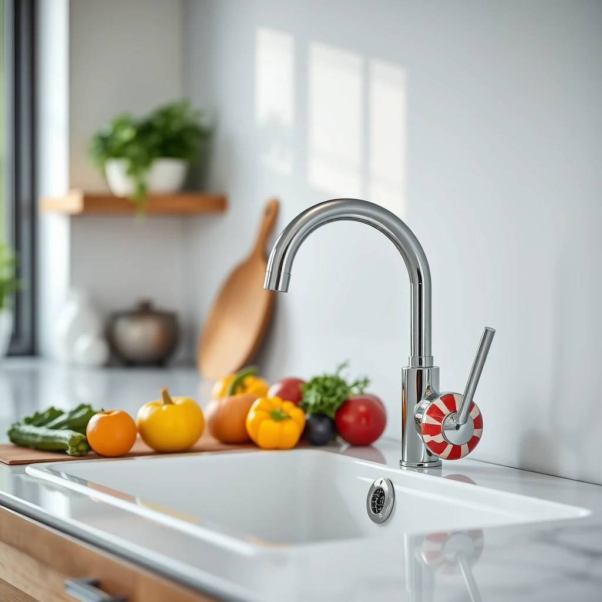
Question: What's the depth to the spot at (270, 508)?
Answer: 6.8 feet

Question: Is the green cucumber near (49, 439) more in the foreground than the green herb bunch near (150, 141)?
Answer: yep

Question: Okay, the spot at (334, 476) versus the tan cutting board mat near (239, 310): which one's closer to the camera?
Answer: the spot at (334, 476)

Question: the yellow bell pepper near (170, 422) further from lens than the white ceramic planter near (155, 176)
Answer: nope

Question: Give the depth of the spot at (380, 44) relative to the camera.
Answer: 7.7 feet

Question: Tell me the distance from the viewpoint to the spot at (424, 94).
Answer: 7.3 feet

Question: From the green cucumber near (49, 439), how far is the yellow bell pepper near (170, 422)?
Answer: 0.5 feet

